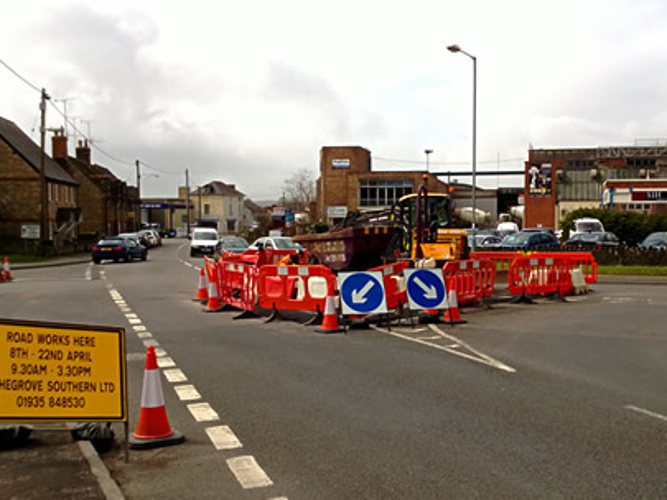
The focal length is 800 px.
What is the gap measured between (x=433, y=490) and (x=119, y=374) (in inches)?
109

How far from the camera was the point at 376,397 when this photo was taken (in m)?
8.35

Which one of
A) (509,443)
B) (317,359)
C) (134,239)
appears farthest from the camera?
(134,239)

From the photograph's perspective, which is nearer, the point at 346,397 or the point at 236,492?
the point at 236,492

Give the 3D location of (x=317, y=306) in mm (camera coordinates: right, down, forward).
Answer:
(-299, 1054, 14826)

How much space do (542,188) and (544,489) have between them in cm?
7299

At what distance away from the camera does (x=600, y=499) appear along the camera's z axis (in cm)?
510

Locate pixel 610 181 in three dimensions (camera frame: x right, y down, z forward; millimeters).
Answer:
(23206, -5733, 65737)

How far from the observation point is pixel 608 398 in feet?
26.9

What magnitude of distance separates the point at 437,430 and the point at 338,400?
5.03 ft

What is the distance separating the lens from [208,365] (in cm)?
1040

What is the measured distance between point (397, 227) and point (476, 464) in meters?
13.5

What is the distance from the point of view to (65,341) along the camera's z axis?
6.32 metres

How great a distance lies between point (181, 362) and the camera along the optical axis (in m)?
10.7

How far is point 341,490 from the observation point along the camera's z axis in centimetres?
538

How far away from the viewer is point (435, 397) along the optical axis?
8337 mm

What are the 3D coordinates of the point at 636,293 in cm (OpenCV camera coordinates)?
(847, 122, 2186)

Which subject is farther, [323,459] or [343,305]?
[343,305]

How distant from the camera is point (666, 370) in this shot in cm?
990

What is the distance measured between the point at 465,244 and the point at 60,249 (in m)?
38.6

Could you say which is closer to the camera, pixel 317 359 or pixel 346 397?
pixel 346 397

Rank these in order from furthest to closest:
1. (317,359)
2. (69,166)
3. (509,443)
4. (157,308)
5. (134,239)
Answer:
(69,166), (134,239), (157,308), (317,359), (509,443)

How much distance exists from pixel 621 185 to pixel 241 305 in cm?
5552
